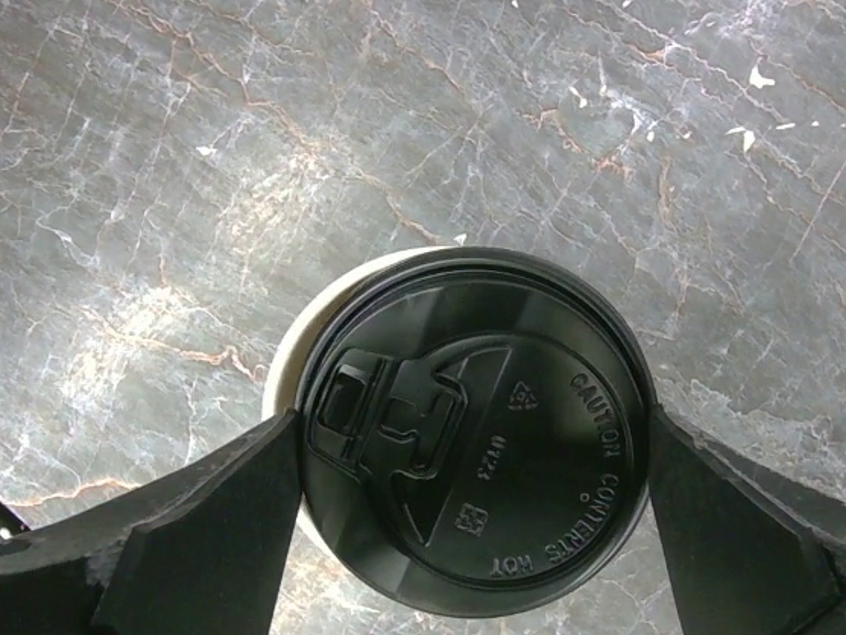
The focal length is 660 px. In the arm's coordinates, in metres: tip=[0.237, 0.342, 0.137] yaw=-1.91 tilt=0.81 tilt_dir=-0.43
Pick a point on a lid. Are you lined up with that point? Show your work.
Lid: at (477, 391)
Going straight down, the gripper lands at: (474, 425)
Offset right in the image ≈ 0.001 m
Offset up in the image ≈ 0.009 m
Image right, in the arm's axes = (cos(yaw), sin(yaw)) = (cos(-1.91), sin(-1.91)) = (-0.333, -0.943)
Image up, in the arm's axes = (-sin(yaw), cos(yaw)) = (0.943, -0.333)
Move = offset right × image right + offset up × image up = 0.001 × (-0.333, -0.943) + 0.009 × (0.943, -0.333) = (0.008, -0.004) m
Goal = tip + move = (0.237, 0.342) + (0.008, -0.004) = (0.245, 0.338) m
Length of the move = √(0.008² + (-0.004)²) = 0.009 m
Lined up (within 0.02 m)? 0.009 < 0.02, so yes
